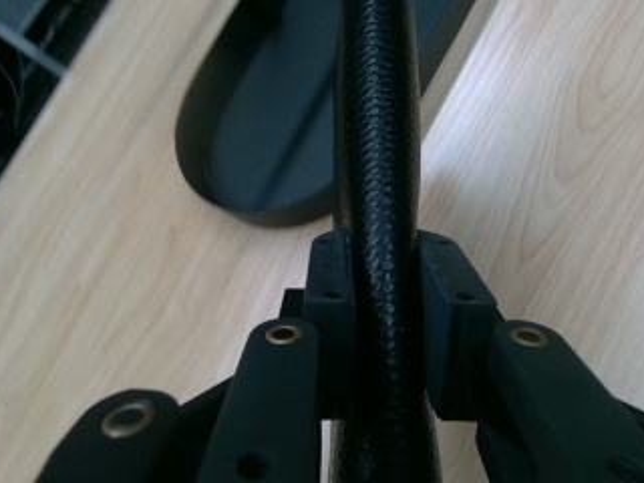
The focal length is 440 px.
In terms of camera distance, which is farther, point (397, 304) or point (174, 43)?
point (174, 43)

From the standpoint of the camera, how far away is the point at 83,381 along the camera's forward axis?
1.034ft

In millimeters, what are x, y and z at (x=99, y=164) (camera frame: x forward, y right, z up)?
(381, -190, 67)

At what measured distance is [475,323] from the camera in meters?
0.075

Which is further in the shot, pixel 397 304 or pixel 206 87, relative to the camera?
pixel 206 87

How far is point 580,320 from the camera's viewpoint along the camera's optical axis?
19.8cm

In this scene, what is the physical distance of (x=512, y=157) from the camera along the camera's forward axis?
0.764 feet

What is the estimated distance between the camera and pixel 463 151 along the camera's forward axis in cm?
24.6

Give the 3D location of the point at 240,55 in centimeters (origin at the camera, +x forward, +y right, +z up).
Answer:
(33.0, -6.1, 14.0)

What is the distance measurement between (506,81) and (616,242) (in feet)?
0.357

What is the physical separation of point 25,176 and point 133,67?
5.83 inches

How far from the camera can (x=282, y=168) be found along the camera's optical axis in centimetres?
29.7

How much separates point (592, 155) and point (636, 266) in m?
0.060

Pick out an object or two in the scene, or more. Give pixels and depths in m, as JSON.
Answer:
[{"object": "black textured rod", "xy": [377, 202], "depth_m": 0.100}]

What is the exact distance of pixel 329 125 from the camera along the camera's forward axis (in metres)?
0.292

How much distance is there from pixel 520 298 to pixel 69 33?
1.827m

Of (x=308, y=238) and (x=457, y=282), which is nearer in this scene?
(x=457, y=282)

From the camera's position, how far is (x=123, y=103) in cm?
39.2
